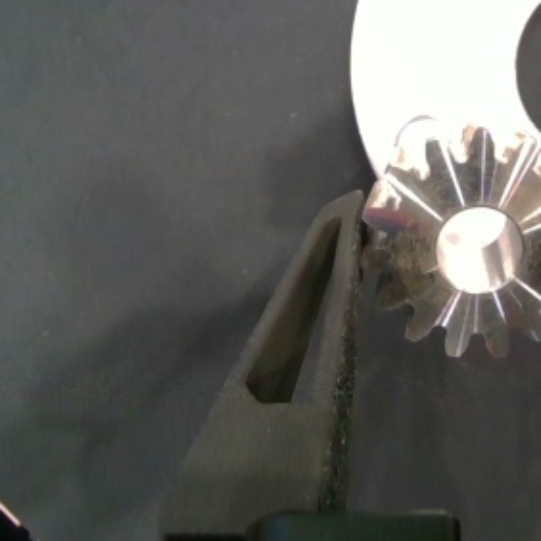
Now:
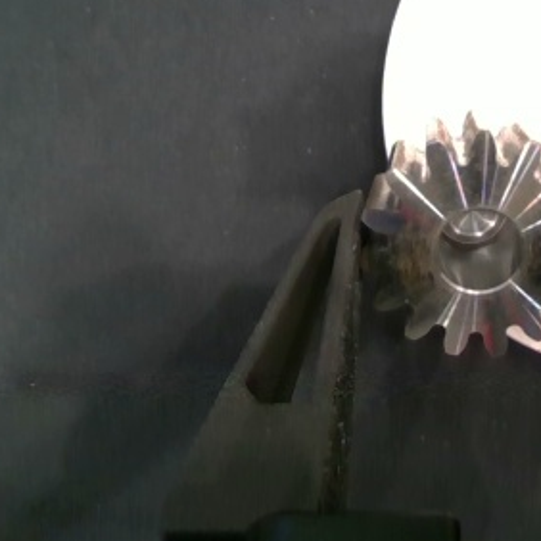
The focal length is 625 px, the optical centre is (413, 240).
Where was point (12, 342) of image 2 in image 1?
[27, 293]
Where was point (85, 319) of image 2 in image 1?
[93, 271]
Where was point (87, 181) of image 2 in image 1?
[96, 145]
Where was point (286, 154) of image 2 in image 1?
[272, 118]
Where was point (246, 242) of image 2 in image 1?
[237, 198]
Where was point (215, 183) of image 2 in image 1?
[209, 145]
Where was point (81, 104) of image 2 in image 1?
[92, 77]
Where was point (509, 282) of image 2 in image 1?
moved
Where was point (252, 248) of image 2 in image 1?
[242, 204]
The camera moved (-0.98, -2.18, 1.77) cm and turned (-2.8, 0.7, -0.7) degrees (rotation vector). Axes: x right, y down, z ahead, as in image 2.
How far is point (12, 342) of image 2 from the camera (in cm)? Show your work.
In image 1: (27, 293)
Lens distortion: small
Corrected for the turn = (27, 293) rotated by (2.8, -0.7, 0.7) degrees = (17, 258)
Parallax in y = 258 − 342 = -84 px
Pixels from centre = 258 − 240 = 18 px
Depth = (focal length × move down − pixels from centre × move ahead) ÷ parallax = (625 × (-2.18) − 18 × 1.77) ÷ (-84) = (-1362.5 − 31.86) ÷ (-84) = -1394.36 ÷ (-84) = 16.6 cm
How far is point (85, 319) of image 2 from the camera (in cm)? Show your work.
In image 1: (93, 271)
Lens distortion: small
Corrected for the turn = (93, 271) rotated by (2.8, -0.7, 0.7) degrees = (83, 237)
Parallax in y = 237 − 319 = -82 px
Pixels from centre = 237 − 240 = -3 px
Depth = (focal length × move down − pixels from centre × move ahead) ÷ parallax = (625 × (-2.18) − (-3) × 1.77) ÷ (-82) = (-1362.5 − (-5.31)) ÷ (-82) = -1357.19 ÷ (-82) = 16.6 cm
